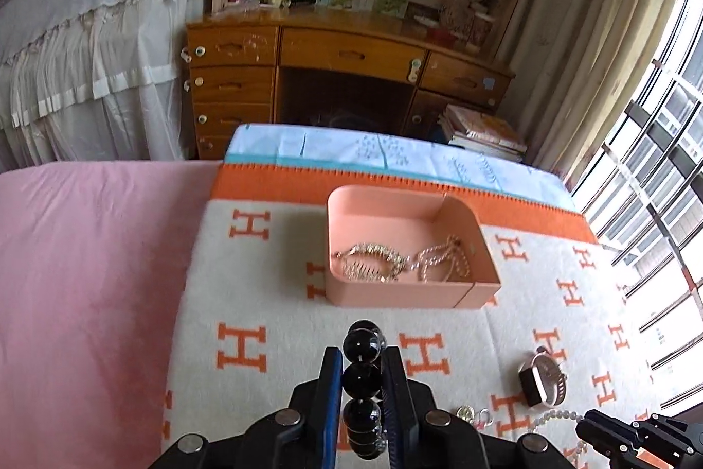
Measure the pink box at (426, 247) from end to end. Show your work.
Physical span ≈ 18.0 cm
Opposite edges: (327, 246), (487, 248)
Span in pixels = √((487 - 327)² + (248 - 246)²) = 160 px
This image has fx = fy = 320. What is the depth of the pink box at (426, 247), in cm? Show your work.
Depth = focal length · physical span / span in pixels = 320 · 18.0 / 160 = 36.0 cm
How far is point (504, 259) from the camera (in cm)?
38.9
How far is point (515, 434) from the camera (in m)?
0.261
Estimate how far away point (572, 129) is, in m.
0.650
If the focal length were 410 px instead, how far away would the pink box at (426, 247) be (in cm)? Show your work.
Depth = focal length · physical span / span in pixels = 410 · 18.0 / 160 = 46.1 cm
